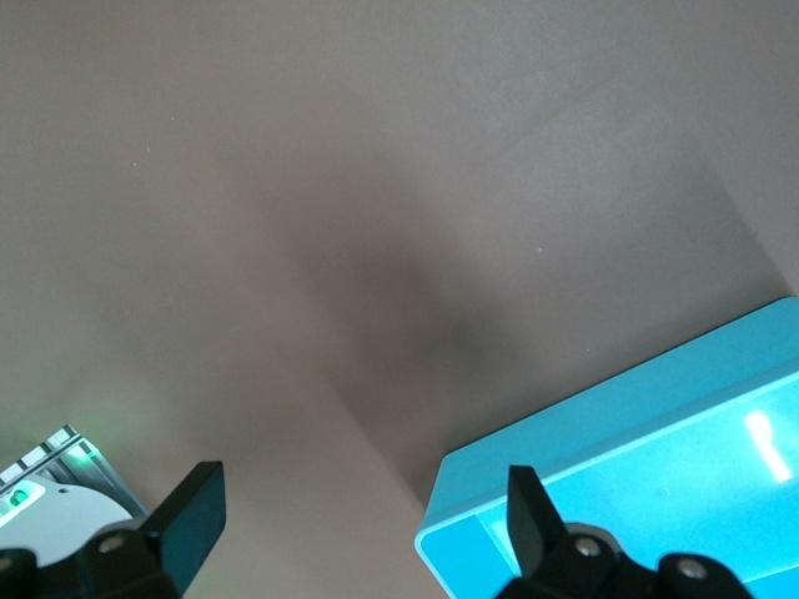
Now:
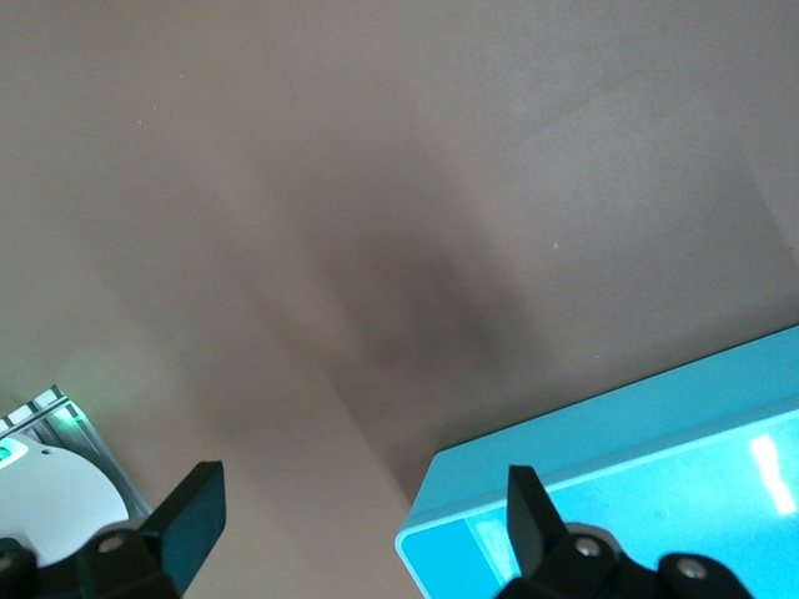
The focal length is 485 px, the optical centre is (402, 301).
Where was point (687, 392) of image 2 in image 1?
[674, 375]
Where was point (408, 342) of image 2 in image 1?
[409, 352]
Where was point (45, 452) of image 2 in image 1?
[62, 491]
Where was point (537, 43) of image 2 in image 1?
[505, 63]
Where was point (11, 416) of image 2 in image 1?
[25, 458]
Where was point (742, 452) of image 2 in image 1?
[732, 426]
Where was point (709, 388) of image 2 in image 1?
[694, 370]
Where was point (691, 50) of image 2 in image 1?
[646, 61]
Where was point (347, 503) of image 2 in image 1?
[363, 512]
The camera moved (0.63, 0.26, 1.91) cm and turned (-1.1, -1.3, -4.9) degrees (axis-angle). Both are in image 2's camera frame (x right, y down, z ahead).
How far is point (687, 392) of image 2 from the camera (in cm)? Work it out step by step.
In image 1: (674, 375)
Lens distortion: small
Without the rotation = (674, 375) rotated by (1.1, 1.3, 4.9) degrees = (681, 390)
Parallax in x = 681 - 687 = -6 px, too small to triangulate
Estimated depth: about 30.9 cm
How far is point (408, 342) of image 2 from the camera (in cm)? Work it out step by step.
In image 1: (409, 352)
Lens distortion: small
Without the rotation = (409, 352) rotated by (1.1, 1.3, 4.9) degrees = (416, 344)
Parallax in x = 416 - 408 = 8 px, too small to triangulate
Estimated depth: about 38.3 cm
